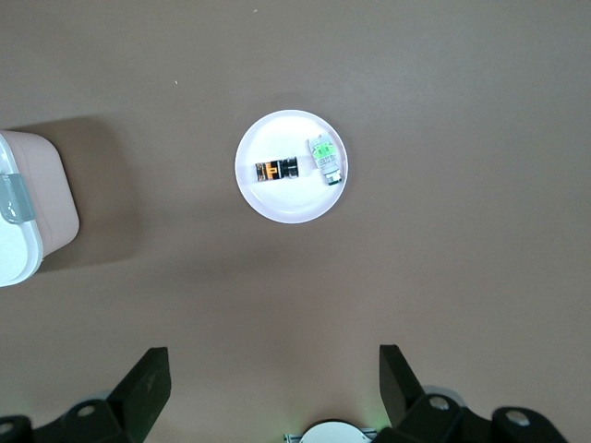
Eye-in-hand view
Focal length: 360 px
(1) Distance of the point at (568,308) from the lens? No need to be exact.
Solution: It's about 0.63 m away.
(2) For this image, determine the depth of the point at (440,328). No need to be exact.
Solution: The point at (440,328) sits about 0.65 m away.
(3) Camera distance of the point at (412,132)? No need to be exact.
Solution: Estimated at 0.57 m.
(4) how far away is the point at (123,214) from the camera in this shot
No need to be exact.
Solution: Its depth is about 0.62 m.
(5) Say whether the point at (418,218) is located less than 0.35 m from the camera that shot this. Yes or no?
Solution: no
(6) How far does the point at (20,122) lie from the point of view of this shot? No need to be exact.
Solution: 0.59 m or so.
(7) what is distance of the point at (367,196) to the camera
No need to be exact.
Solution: The depth is 0.60 m.
